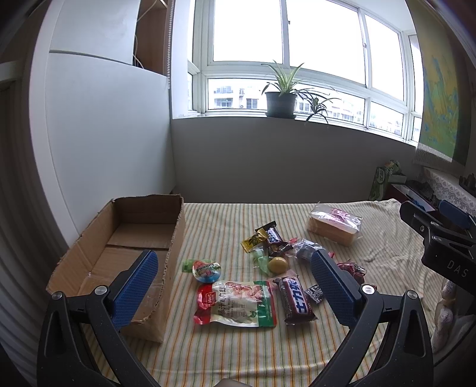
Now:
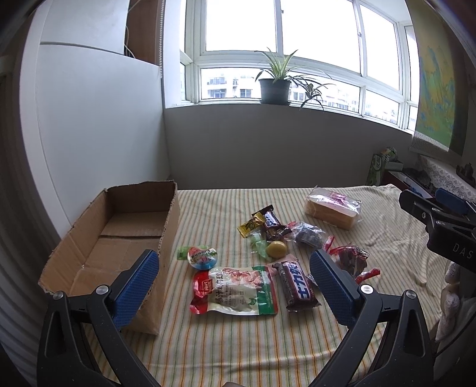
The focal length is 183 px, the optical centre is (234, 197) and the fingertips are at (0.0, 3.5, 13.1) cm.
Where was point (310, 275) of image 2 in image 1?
[308, 290]
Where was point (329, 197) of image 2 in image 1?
[330, 213]
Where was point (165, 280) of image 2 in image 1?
[170, 292]
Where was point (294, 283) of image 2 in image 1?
[293, 298]
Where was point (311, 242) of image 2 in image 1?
[311, 259]
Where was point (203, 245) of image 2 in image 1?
[208, 259]
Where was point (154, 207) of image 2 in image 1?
[161, 220]
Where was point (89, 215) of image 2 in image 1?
[96, 225]
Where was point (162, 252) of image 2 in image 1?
[169, 266]
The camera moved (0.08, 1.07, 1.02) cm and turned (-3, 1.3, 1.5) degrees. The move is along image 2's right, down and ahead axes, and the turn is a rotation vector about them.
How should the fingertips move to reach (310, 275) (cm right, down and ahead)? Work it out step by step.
Same point in image 1: (308, 290)
Lens distortion: too large to triangulate
Depth ≈ 19.1 cm
Right of the camera ≈ 9.0 cm
Down from the camera ≈ 9.3 cm
From the fingertips = (right, down, depth) - fingertips = (9.0, 9.3, 19.1) - (0.0, 3.5, 13.1) = (9.0, 5.8, 6.0) cm
If I closed now, would that point be between the fingertips? no
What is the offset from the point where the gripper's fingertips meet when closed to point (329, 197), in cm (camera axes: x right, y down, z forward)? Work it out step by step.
Same point in image 1: (330, 213)
Lens distortion: too large to triangulate
Depth ≈ 29.5 cm
Right of the camera ≈ 16.8 cm
Down from the camera ≈ 0.0 cm
From the fingertips = (right, down, depth) - fingertips = (16.8, 0.0, 29.5) - (0.0, 3.5, 13.1) = (16.8, -3.5, 16.4) cm
If I closed now, would that point be between the fingertips? no
